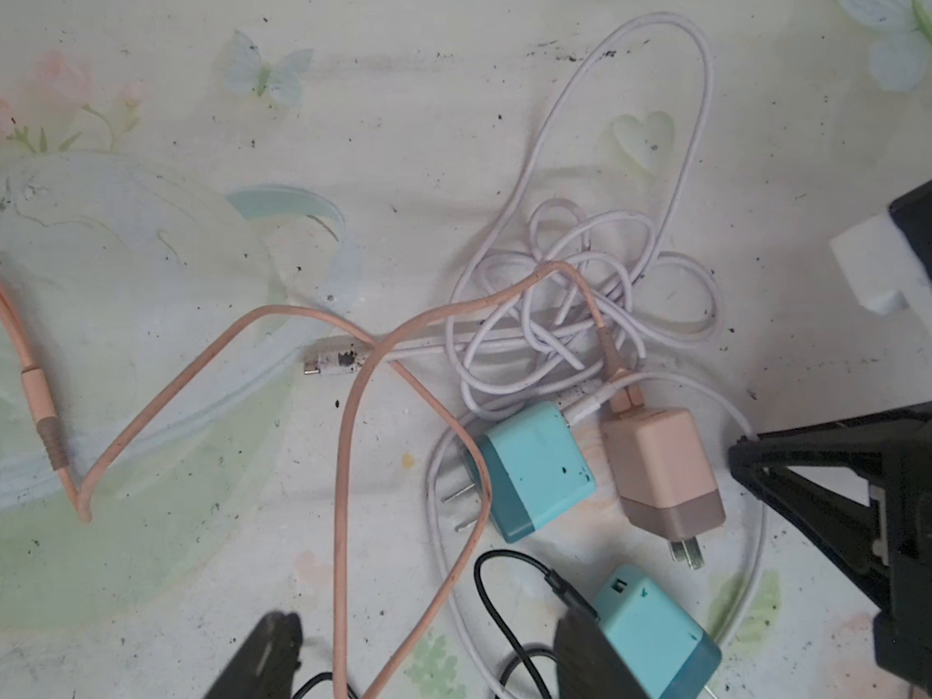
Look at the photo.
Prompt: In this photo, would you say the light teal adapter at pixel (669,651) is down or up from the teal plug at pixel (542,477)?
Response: down

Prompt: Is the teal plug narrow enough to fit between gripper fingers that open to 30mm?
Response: nope

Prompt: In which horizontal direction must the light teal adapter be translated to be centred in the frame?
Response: left

